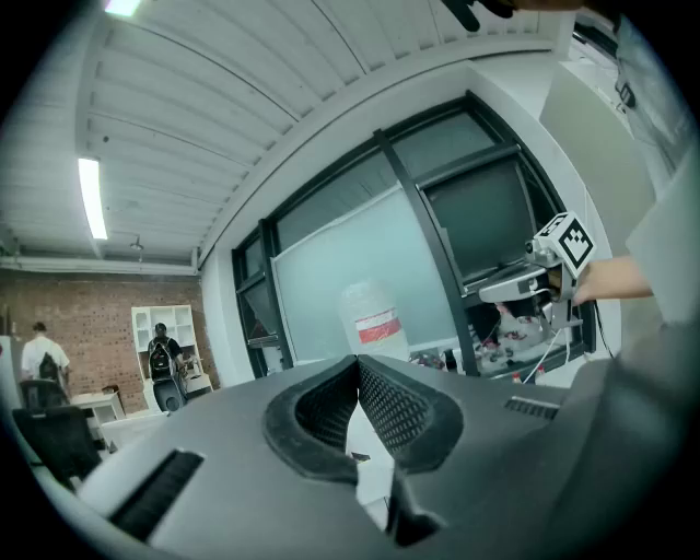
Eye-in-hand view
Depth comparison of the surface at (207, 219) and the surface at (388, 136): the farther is the surface at (207, 219).
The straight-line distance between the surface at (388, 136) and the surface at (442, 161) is 0.54 metres.
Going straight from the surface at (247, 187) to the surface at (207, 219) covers 0.97 metres.
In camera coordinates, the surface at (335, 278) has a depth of 1.48 metres.
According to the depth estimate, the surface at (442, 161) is 1.09 metres from the camera.
